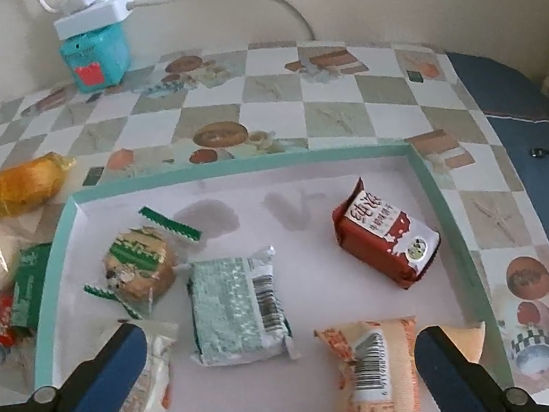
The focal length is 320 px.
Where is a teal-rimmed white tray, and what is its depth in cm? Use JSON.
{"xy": [54, 277], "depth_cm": 19.6}
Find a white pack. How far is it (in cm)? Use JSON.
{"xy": [152, 382], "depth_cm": 16.1}
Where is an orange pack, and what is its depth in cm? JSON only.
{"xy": [380, 392], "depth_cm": 13.7}
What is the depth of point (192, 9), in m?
0.355
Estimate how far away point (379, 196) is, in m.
0.248
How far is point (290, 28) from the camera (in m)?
0.392
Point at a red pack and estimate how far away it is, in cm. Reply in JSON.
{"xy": [388, 248], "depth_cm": 19.5}
